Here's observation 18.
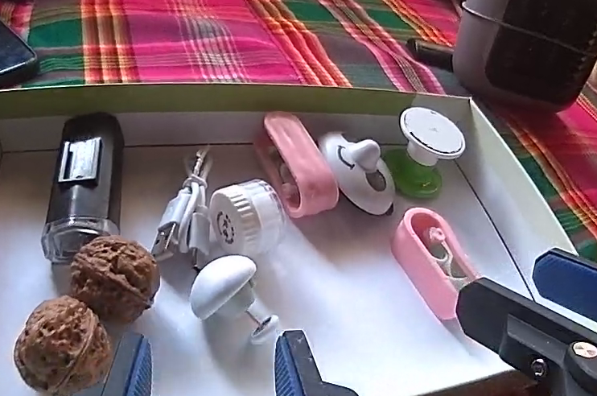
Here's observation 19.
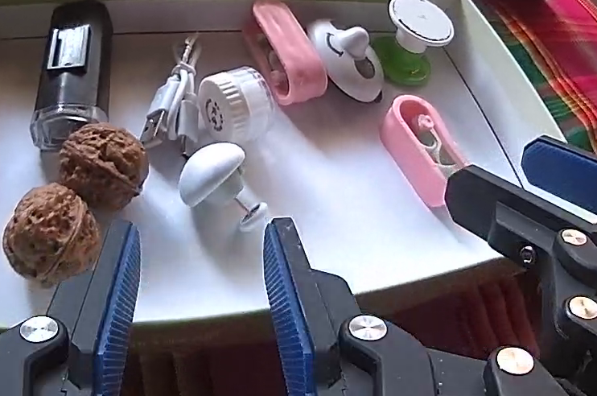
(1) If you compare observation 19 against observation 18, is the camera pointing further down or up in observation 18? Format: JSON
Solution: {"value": "up"}
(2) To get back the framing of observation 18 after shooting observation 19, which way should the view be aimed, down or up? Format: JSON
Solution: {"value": "up"}
